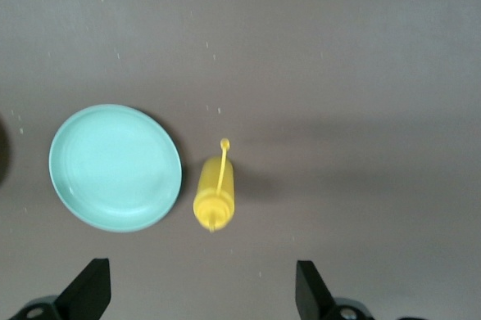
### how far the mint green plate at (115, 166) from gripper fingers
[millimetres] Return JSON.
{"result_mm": 371}

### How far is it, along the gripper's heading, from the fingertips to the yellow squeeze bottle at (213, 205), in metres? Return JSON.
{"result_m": 0.189}

